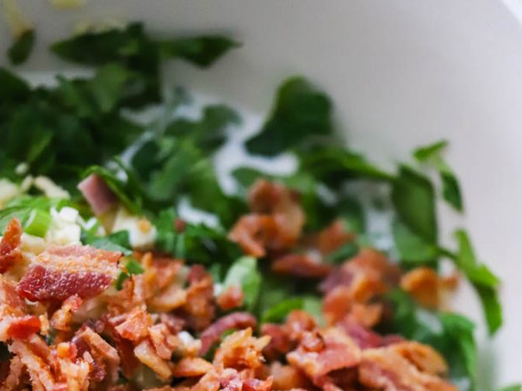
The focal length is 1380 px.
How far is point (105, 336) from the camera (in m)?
0.40
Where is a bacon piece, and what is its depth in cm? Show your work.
Location: (69, 273)
Edge pixels: (18, 284), (118, 263)
Span in the image = sqrt((118 - 18)**2 + (284 - 263)**2) = 102 px
True span ~ 2.9 cm
Distance from the camera = focal length * true span / span in the image = 1380 * 2.9 / 102 = 39.2 cm
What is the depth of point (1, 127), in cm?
44.6
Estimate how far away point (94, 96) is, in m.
0.45
